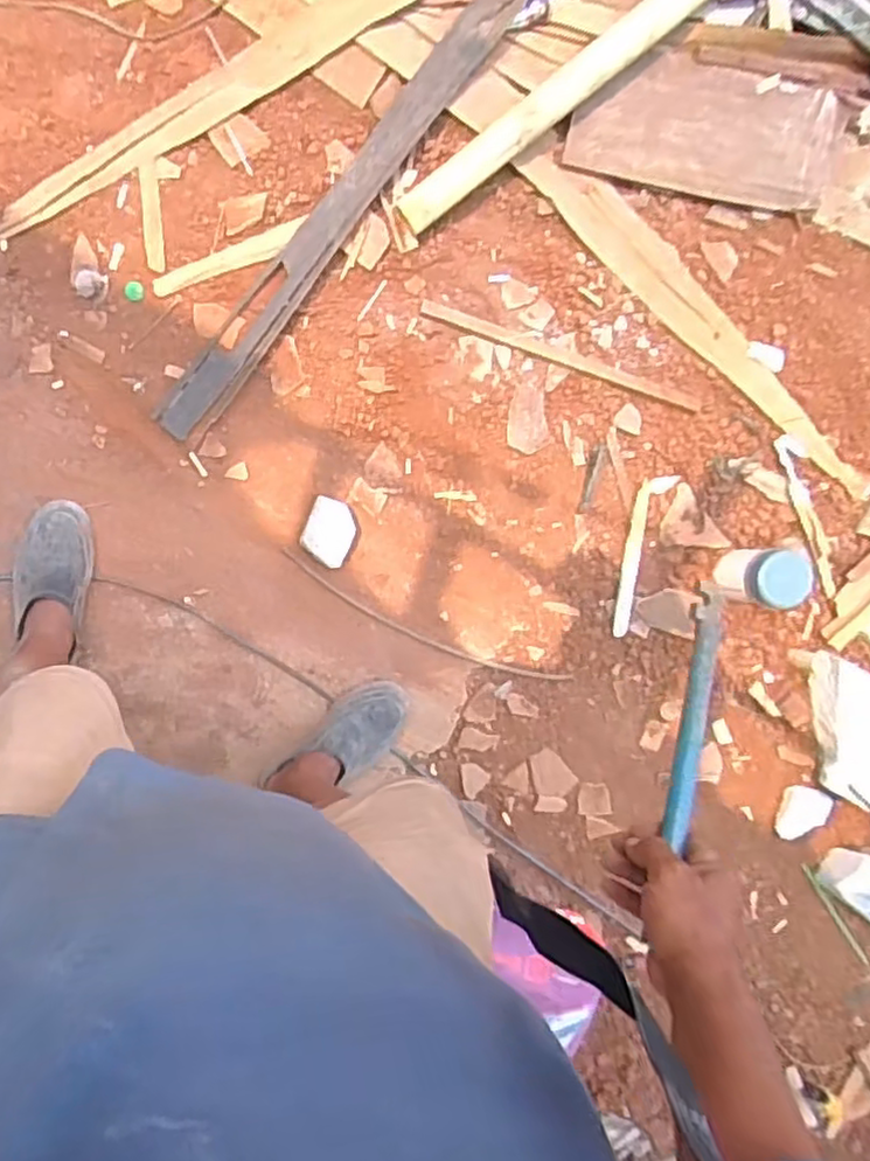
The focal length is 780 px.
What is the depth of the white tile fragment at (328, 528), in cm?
123.2
